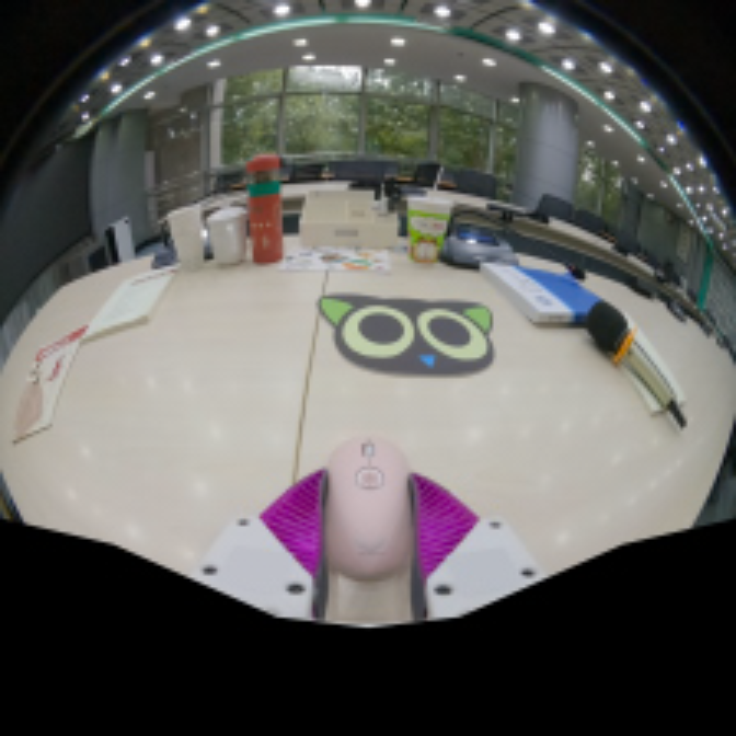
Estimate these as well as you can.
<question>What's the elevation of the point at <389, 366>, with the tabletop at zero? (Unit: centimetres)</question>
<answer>0.0</answer>
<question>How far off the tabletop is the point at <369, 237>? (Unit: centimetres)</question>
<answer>2.5</answer>
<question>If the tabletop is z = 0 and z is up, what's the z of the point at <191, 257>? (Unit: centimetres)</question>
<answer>3.0</answer>
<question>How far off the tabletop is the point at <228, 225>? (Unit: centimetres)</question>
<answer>9.0</answer>
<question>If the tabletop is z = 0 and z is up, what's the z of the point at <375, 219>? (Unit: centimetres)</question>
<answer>5.8</answer>
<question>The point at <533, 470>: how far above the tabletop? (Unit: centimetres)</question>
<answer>0.0</answer>
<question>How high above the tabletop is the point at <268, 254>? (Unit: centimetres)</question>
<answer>1.9</answer>
